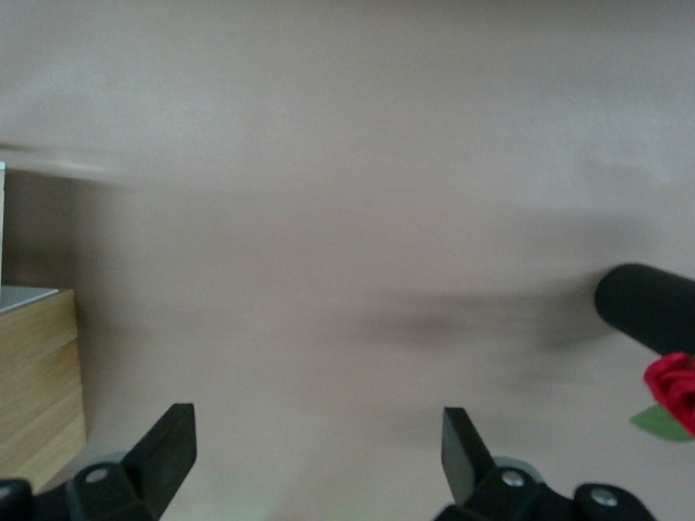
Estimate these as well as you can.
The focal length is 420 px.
Prompt: Find the real distance, not the image one, between the surface at (75, 148) and the red flower seen at (673, 392).
A: 712 millimetres B: 1649 millimetres C: 468 millimetres D: 1083 millimetres
Response: A

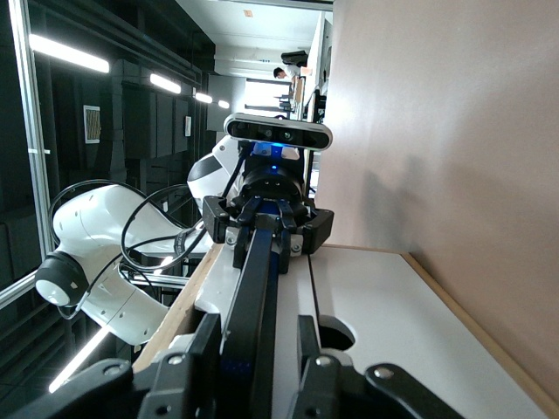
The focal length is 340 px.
Prompt: Find the real distance, not the image one, between the surface at (543, 334) and the handle seen at (251, 289).
A: 90 millimetres B: 155 millimetres
Response: B

